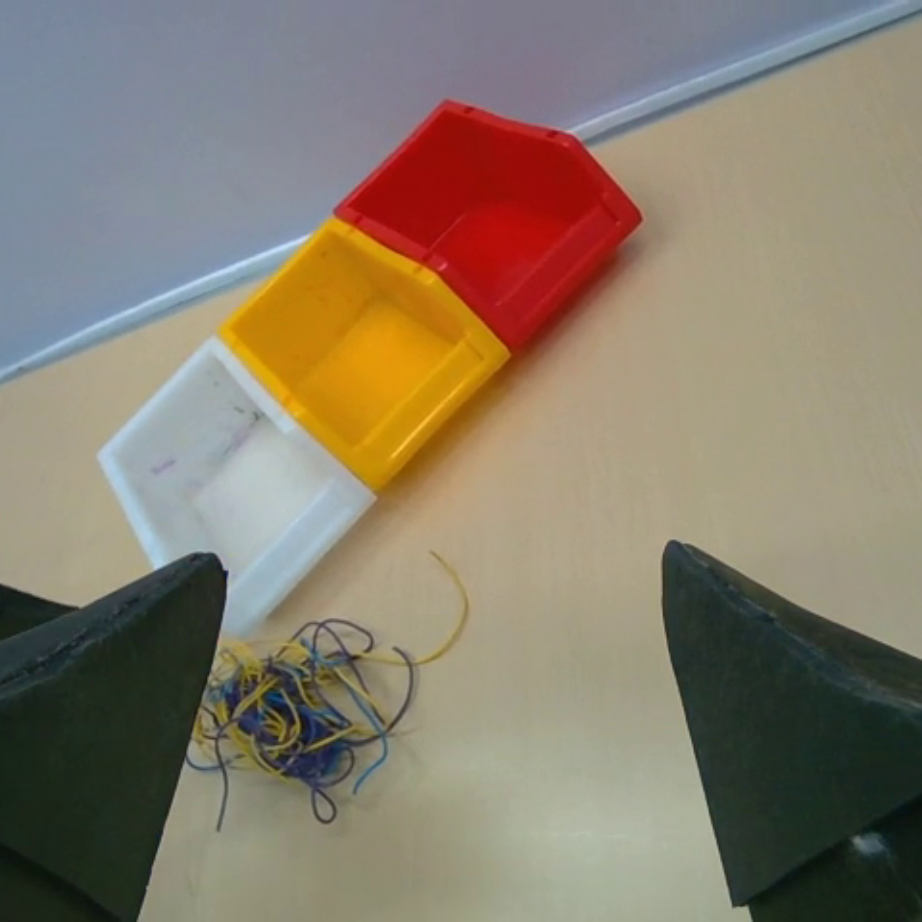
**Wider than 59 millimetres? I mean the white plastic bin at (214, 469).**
Yes.

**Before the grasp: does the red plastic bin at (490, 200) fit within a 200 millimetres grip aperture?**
Yes.

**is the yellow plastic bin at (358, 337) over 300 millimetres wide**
No.

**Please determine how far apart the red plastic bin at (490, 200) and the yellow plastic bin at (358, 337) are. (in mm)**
Best guess: 143 millimetres.

